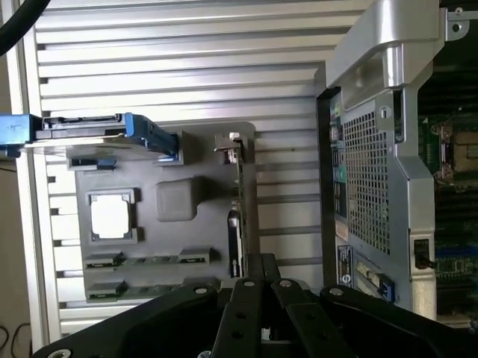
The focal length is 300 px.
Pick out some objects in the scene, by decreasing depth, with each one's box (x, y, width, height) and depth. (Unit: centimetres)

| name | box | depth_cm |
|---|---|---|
| silver CPU chip | [88, 189, 49, 56] | 34.2 |
| silver metal computer case | [316, 0, 161, 319] | 21.7 |

